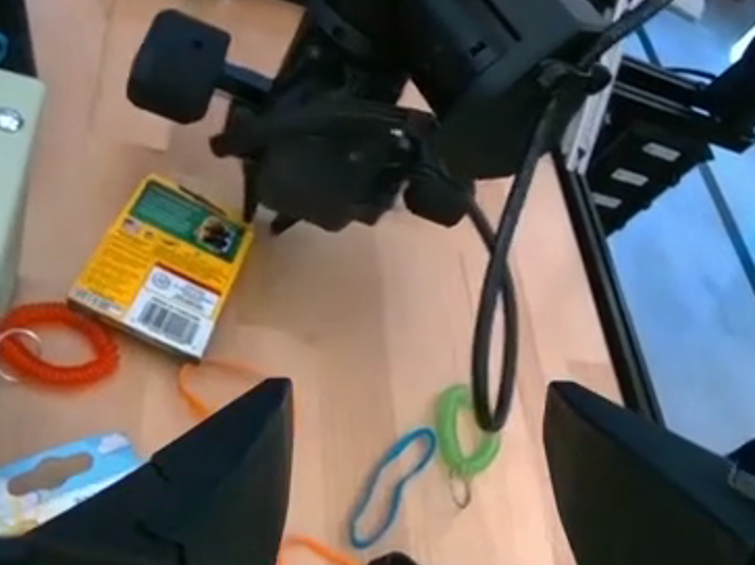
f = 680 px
Prompt: Where would you grab the yellow box at pixel (x=152, y=283), its left or right side, to pull it out toward the nearest side edge of the image?
Response: left

Prompt: To centre the yellow box at pixel (x=152, y=283) in a zoomed-in view, which direction should the image itself be dragged, right or left?
Response: right

